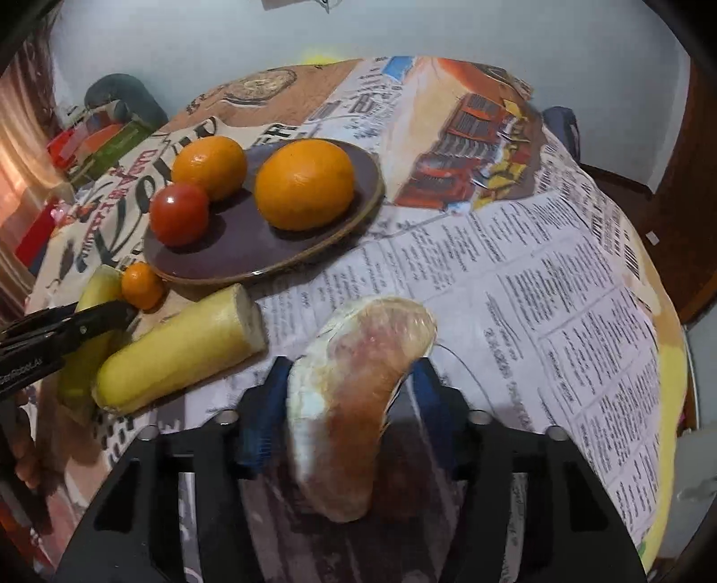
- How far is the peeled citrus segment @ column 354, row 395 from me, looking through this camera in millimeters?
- 99mm
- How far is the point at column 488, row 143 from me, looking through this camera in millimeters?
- 216mm
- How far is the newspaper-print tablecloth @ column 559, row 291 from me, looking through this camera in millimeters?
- 126mm
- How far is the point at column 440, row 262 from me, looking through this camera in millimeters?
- 148mm
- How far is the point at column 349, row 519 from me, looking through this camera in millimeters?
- 83mm
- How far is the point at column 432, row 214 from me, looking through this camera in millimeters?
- 167mm
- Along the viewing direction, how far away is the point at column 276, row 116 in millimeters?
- 313mm
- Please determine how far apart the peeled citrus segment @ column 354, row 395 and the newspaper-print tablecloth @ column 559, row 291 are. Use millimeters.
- 128mm
